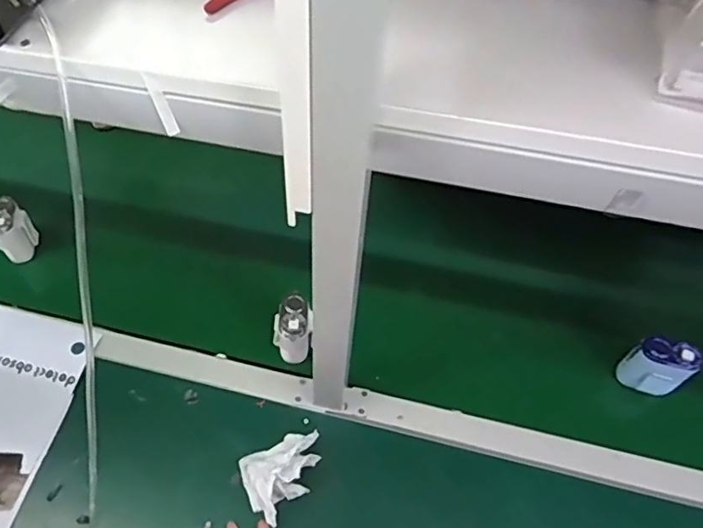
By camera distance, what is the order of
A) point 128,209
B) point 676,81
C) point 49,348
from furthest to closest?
point 128,209 > point 49,348 > point 676,81

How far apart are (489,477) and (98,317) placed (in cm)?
58.3

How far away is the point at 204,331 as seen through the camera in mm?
816

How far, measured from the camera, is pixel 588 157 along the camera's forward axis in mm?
409

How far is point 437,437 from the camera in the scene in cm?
74.5

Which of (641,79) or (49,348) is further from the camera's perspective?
(49,348)

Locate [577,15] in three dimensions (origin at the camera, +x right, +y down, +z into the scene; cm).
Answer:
(16.9, -18.7, 47.8)

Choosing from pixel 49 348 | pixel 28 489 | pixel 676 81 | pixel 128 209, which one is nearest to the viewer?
pixel 676 81

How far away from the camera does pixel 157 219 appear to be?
3.101ft

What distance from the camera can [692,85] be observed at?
41.7 cm

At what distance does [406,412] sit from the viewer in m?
0.759

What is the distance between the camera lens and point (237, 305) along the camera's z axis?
0.834 m

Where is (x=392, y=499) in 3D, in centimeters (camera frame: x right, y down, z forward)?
(4.9, 28.8, 69.6)

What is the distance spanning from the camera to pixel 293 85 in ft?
1.178

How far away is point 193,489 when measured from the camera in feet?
2.232

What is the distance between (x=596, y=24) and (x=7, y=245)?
801mm

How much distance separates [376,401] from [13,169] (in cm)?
72.8

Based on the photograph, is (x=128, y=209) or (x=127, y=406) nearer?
(x=127, y=406)

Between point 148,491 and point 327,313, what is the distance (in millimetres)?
351

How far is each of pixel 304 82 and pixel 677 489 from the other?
667 millimetres

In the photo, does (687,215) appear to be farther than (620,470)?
No

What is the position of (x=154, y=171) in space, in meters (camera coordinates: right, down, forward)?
(-0.373, -0.173, 1.076)

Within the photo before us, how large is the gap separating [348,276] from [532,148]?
175 mm
